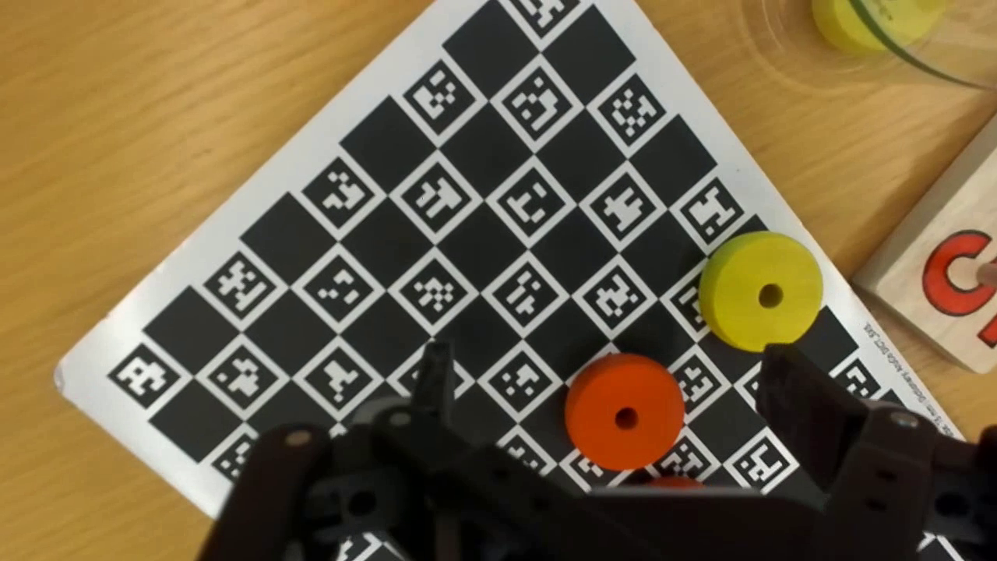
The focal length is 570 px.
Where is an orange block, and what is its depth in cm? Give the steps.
Location: (624, 412)
Endpoints: (582, 453), (666, 369)
Apparent size = √((666 − 582)² + (453 − 369)²) = 119 px
True size ≈ 3.7 cm
Distance from the camera = focal length × true size ÷ apparent size = 570 × 3.7 ÷ 119 = 17.7 cm
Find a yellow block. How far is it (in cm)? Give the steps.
Location: (761, 289)
Endpoints: (700, 307), (820, 273)
Apparent size = √((820 − 700)² + (307 − 273)²) = 125 px
True size ≈ 3.7 cm
Distance from the camera = focal length × true size ÷ apparent size = 570 × 3.7 ÷ 125 = 16.9 cm
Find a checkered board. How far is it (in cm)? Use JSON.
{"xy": [389, 233], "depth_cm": 16.9}
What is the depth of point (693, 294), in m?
0.181
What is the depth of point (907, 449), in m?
0.105
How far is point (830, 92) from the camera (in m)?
0.177
